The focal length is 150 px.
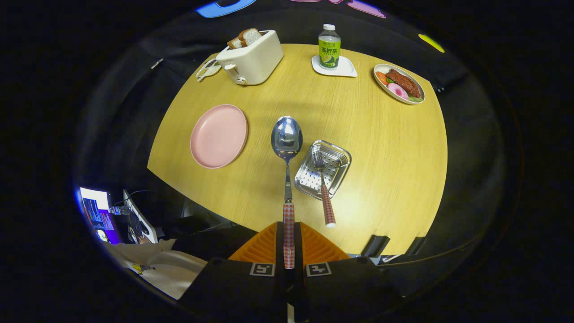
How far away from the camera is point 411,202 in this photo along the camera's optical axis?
27.2 cm

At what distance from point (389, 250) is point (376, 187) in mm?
218

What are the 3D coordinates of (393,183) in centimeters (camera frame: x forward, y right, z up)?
(29.0, 24.8, -4.4)

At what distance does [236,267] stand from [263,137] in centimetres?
34.0

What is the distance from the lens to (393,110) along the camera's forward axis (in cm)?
31.4

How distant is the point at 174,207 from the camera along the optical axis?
1.166m

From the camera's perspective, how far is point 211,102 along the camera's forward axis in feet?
1.373

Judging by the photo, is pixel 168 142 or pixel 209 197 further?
pixel 168 142

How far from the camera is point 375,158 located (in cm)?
30.7

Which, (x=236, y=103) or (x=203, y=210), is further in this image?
(x=203, y=210)

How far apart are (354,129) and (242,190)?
0.328 metres

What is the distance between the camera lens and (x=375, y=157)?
0.307 m

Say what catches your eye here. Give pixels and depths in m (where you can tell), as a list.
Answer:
- yellow wooden table (381, 148): 0.307 m
- checked-handled spoon (287, 148): 0.170 m
- green-labelled plastic bottle (329, 47)

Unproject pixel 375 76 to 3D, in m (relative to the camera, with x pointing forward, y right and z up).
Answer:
(0.313, 0.261, 0.323)

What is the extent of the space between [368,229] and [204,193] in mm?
454

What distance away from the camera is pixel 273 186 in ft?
1.119

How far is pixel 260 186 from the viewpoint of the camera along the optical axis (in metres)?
0.347
